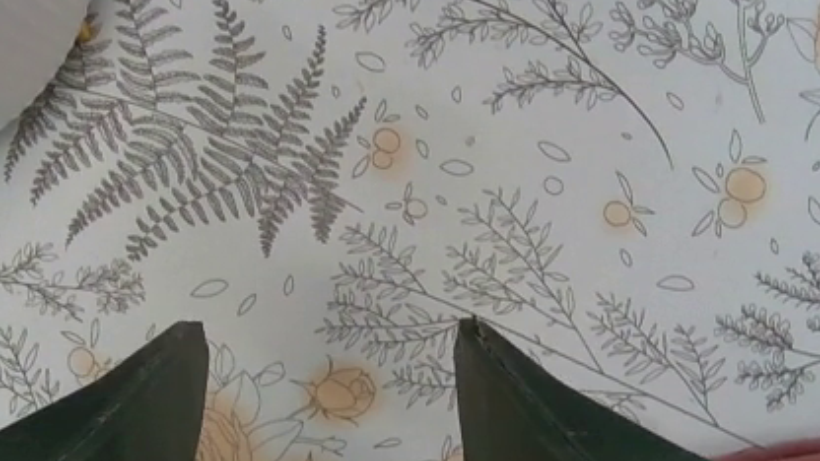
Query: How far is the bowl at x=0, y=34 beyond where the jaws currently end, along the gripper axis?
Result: The gripper's remaining advance to be level with the bowl at x=0, y=34 is 9 centimetres.
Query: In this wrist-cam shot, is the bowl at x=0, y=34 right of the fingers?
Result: nope
